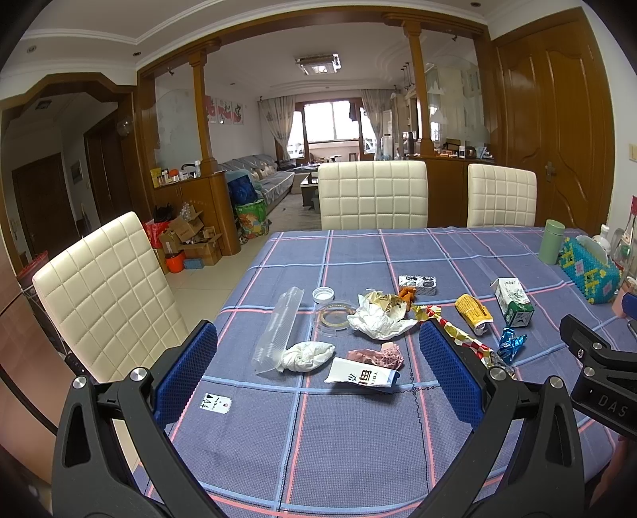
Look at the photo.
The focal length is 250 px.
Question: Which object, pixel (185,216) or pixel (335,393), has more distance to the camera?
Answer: pixel (185,216)

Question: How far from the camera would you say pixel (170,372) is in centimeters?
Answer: 6.9

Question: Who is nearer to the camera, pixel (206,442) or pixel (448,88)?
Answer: pixel (206,442)

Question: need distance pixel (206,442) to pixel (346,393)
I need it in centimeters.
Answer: 19.4

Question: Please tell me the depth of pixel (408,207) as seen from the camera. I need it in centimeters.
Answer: 83.7

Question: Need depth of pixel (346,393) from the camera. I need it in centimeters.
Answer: 28.0

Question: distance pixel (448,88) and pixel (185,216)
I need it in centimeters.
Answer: 315.1

